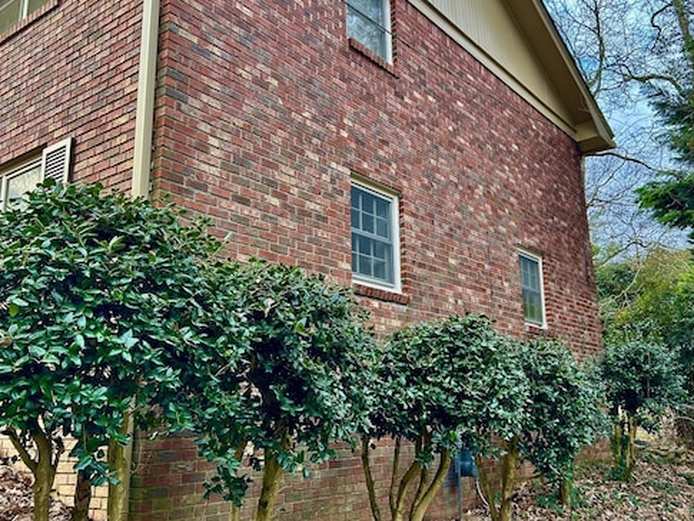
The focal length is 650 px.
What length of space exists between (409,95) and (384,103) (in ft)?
2.12

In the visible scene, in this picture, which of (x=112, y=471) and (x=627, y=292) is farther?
(x=627, y=292)

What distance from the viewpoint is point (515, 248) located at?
31.3 ft

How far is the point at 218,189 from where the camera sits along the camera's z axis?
5155 mm

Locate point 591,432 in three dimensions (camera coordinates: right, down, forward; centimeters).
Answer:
(252, 177, 678)

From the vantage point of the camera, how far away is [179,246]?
11.8 feet

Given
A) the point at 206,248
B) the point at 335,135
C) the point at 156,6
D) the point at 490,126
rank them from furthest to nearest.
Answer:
the point at 490,126
the point at 335,135
the point at 156,6
the point at 206,248

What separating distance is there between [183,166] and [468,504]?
5191 millimetres

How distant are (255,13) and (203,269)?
316 cm

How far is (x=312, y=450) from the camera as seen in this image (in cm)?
409

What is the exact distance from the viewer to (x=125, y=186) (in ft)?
15.9

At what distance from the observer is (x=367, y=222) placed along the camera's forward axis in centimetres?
697

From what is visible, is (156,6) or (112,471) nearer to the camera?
(112,471)

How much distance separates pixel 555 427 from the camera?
21.3 feet

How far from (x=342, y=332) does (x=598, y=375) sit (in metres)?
6.46

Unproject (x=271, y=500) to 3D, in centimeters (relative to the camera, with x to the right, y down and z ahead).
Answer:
(-48, 152, 420)

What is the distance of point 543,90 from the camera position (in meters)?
11.3

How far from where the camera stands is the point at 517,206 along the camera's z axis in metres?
9.78

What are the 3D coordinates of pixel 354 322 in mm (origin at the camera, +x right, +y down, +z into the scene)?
(50, 426, 4506)

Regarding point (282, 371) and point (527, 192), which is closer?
point (282, 371)

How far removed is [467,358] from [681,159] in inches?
271

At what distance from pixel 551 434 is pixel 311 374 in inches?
142

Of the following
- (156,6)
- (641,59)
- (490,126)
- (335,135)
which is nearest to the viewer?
(156,6)
